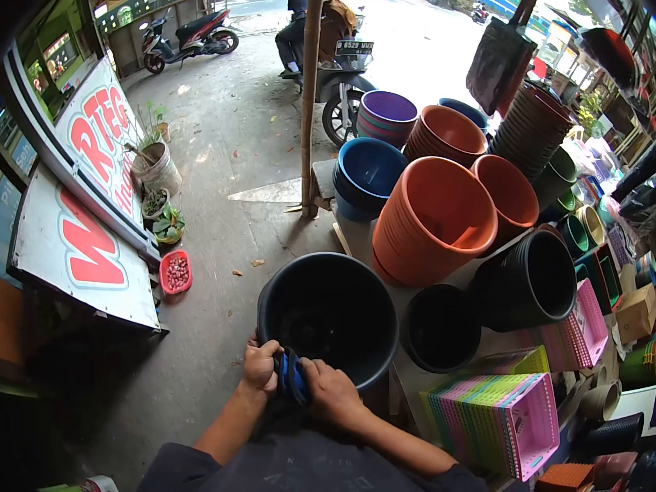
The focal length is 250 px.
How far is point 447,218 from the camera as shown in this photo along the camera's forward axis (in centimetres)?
74.5

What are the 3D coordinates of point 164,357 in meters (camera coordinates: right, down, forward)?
(-0.999, 0.664, 1.189)

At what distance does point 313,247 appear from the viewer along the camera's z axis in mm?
1576

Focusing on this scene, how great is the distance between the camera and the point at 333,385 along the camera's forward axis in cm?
38.7

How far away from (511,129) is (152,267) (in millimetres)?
2038

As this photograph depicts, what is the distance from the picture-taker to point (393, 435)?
320mm

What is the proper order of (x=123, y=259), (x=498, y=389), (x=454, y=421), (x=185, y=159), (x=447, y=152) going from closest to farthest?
1. (x=498, y=389)
2. (x=454, y=421)
3. (x=447, y=152)
4. (x=123, y=259)
5. (x=185, y=159)

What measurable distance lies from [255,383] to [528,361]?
0.89 metres

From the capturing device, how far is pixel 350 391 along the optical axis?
390mm

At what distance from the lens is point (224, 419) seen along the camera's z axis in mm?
330

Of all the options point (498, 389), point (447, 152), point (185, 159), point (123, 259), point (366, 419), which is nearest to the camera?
point (366, 419)

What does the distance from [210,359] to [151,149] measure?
1.56m

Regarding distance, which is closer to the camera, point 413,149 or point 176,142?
point 413,149

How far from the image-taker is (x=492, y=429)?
0.40 metres

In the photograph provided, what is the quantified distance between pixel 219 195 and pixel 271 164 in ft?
1.53

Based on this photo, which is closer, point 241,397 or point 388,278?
point 241,397

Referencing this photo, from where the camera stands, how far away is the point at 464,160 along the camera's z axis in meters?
0.76

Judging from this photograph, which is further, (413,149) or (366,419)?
(413,149)

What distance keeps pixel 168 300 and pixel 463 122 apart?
1.85 meters

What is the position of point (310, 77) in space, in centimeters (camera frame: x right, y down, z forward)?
(-6.7, -58.3, 73.4)

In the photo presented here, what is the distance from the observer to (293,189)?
5.711 ft

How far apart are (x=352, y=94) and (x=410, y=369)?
5.581 ft

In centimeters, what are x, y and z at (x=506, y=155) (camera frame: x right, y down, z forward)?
(72.9, -38.0, 80.2)
